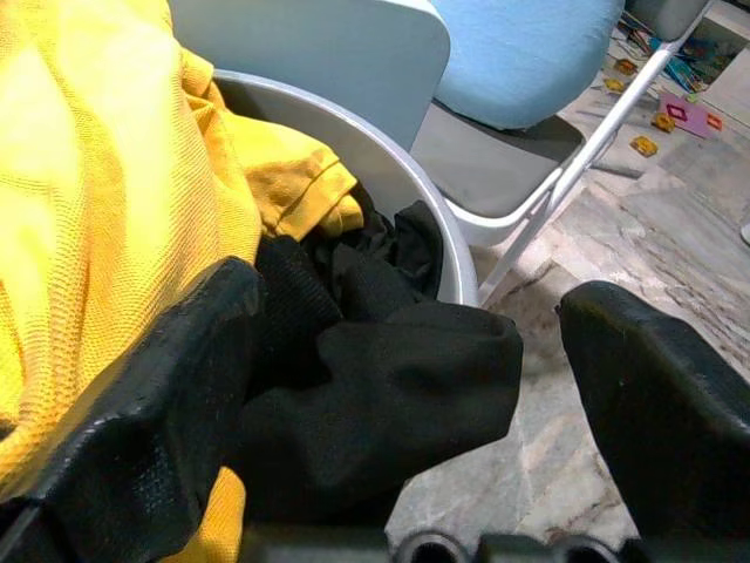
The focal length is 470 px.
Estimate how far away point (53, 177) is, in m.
0.13
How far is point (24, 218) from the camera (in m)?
0.12
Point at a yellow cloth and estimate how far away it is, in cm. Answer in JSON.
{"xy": [134, 182], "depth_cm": 12.7}
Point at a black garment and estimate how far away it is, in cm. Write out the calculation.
Position in the image: (420, 392)
Opposite edges: (336, 325), (406, 477)
Apparent size = √((406 − 336)² + (477 − 325)²) = 167 px
True size ≈ 6.0 cm
Distance = focal length × true size ÷ apparent size = 470 × 6.0 ÷ 167 = 16.9 cm
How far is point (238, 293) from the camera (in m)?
0.09
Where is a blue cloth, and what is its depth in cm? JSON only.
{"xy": [524, 55], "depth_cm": 64.7}
